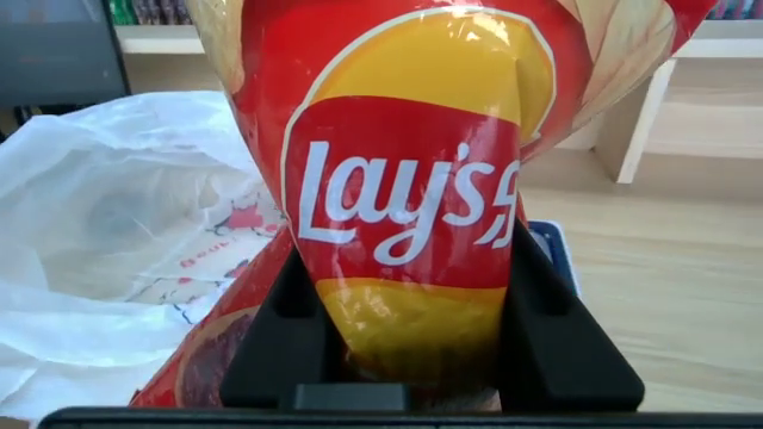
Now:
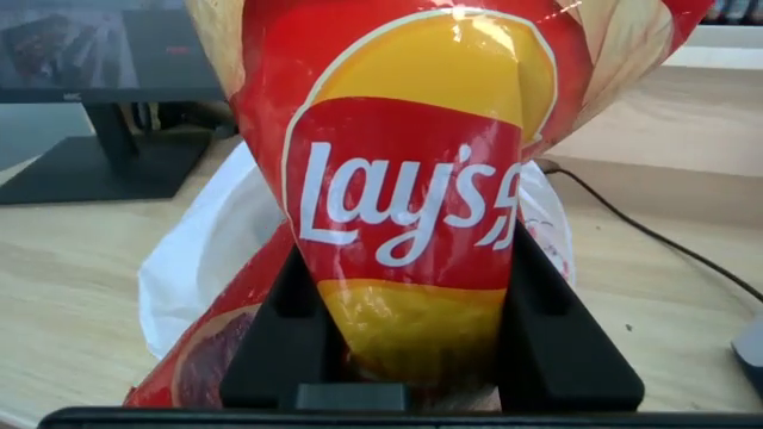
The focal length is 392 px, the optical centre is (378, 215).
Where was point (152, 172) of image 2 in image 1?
hidden
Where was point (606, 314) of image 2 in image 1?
hidden
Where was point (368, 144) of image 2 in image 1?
moved
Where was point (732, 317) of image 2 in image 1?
hidden
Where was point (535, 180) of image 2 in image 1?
hidden
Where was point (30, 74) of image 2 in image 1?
out of view
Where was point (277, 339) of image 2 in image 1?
on the gripper
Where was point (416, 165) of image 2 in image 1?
moved
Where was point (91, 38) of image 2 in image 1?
out of view
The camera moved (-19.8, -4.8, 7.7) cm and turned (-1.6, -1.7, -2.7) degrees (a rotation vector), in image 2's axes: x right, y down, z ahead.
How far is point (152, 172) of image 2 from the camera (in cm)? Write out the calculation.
Same point in image 1: hidden, so can't triangulate
Depth ≈ 52.7 cm
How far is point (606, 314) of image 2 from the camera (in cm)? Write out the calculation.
Same point in image 1: hidden, so can't triangulate
Depth ≈ 32.9 cm
